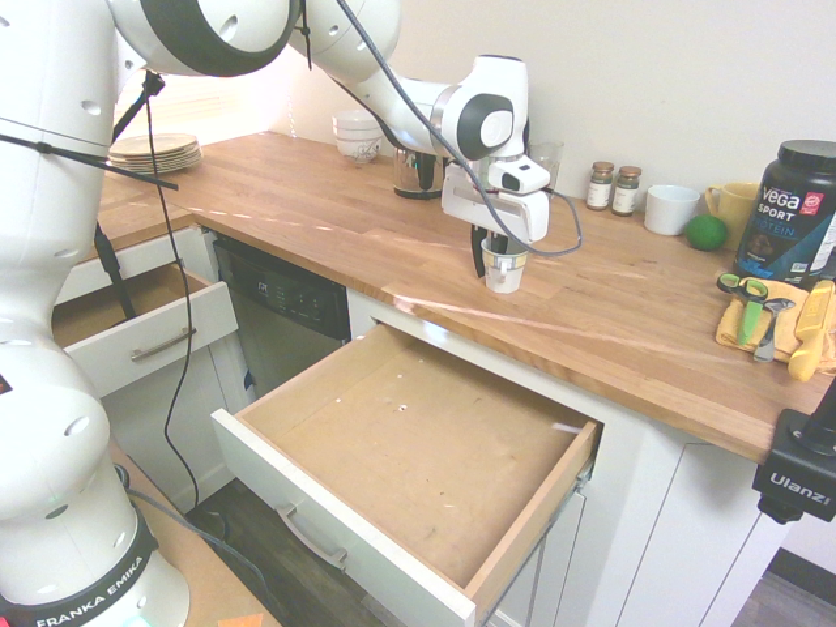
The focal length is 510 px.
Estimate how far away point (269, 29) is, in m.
0.346
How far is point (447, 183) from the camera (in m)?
0.858
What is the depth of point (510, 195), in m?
0.757
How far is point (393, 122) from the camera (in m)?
0.708
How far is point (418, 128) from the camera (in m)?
0.689
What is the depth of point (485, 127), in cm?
65.7
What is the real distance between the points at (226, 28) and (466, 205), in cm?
55.5
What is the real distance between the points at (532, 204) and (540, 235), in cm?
5.4
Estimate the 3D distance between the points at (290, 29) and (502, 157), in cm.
43.5
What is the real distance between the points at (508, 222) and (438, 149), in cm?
17.0
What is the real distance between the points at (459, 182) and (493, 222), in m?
0.090
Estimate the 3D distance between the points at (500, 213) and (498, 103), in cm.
18.1
